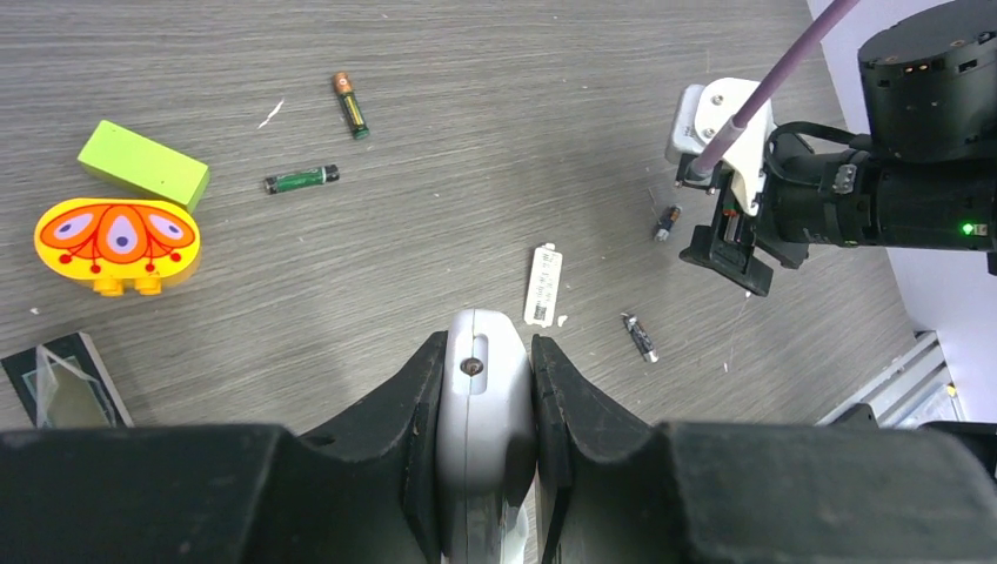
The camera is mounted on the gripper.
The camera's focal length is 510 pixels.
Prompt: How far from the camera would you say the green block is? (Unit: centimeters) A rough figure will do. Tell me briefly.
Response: 25 cm.

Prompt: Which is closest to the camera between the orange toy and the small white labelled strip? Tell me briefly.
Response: The orange toy, it seems.

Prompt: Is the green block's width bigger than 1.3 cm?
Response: yes

